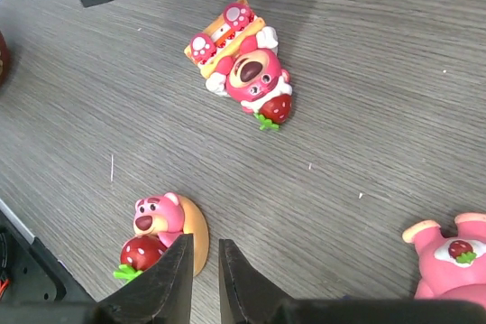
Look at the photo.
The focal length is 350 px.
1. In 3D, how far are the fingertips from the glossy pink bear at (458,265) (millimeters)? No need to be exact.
108 mm
